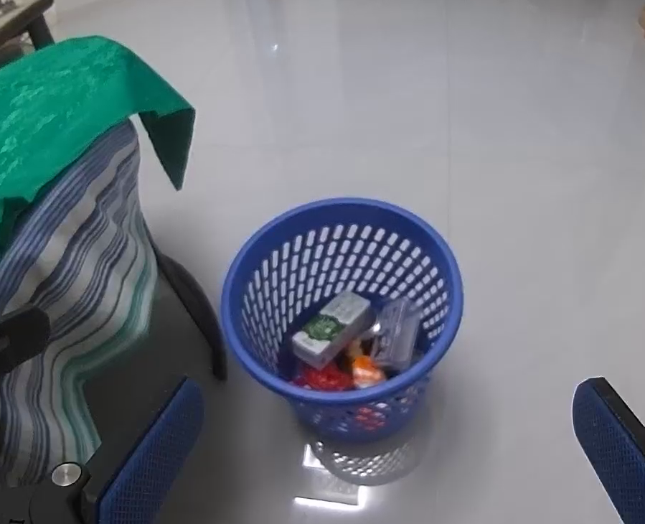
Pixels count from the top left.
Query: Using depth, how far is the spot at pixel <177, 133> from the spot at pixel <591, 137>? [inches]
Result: approx 37.4 inches
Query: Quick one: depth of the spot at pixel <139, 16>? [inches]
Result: The depth is 77.0 inches.
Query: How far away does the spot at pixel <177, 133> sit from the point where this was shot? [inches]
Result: Somewhere near 20.2 inches.
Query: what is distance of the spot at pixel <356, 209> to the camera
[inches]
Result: I'd say 20.9 inches.
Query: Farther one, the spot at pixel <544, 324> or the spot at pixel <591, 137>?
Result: The spot at pixel <591, 137>, it's more distant.
